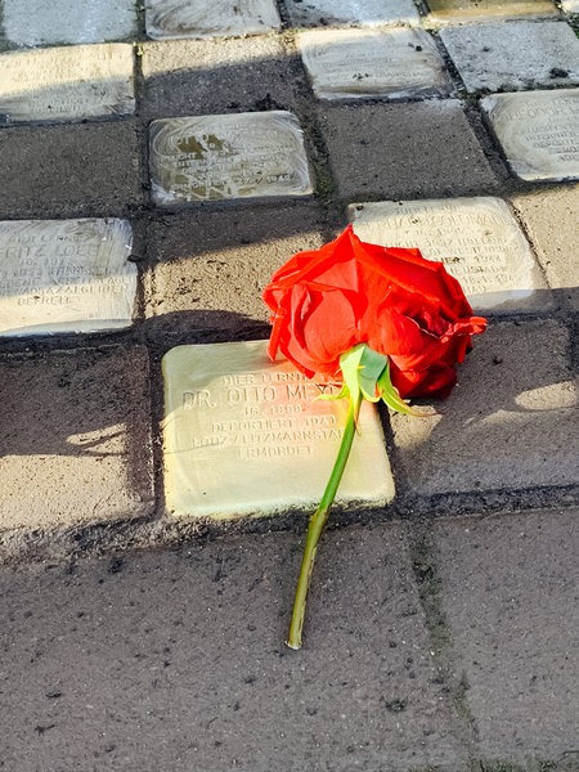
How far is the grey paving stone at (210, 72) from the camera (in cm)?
61.1
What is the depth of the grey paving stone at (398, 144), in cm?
54.8
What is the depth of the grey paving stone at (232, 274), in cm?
47.1
